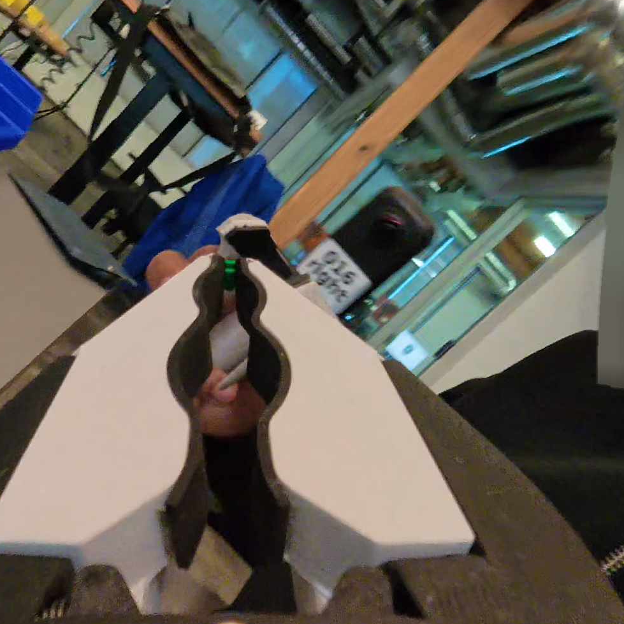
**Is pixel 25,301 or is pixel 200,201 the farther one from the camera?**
pixel 200,201

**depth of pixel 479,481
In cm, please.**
7.7 centimeters

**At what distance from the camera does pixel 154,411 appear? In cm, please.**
8.0 centimeters

